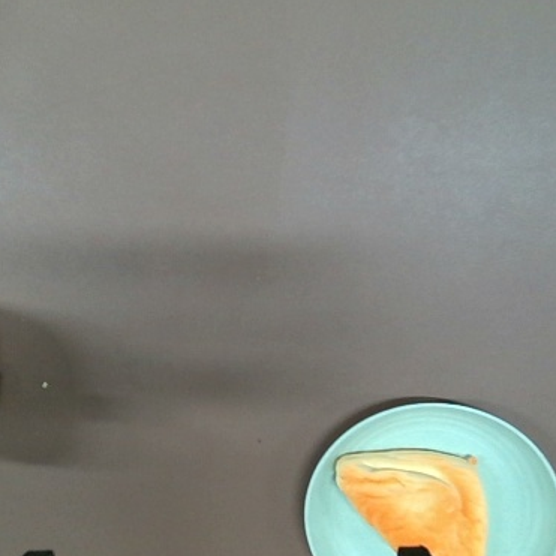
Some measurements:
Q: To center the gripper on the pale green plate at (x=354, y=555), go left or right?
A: I'm going with right.
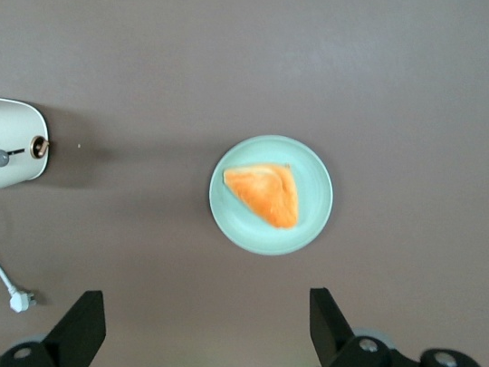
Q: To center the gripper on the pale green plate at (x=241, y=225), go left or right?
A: I'm going with right.
